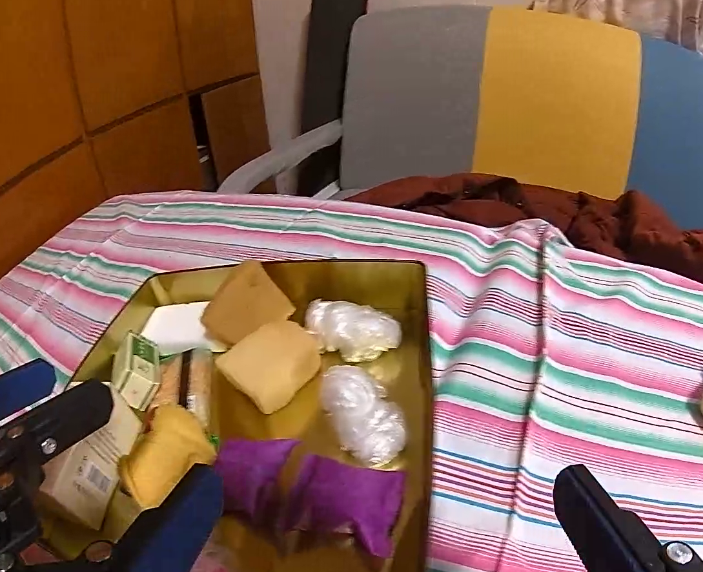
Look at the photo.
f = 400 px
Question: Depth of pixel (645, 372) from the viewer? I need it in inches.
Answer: 10.6 in.

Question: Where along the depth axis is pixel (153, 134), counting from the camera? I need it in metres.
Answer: 1.030 m.

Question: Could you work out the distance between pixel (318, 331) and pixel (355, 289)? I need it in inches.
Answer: 2.5 in.

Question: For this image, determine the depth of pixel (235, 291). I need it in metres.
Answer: 0.308 m.

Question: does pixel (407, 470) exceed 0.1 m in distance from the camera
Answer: Yes.

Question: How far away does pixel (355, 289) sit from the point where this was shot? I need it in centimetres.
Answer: 34.4 cm.

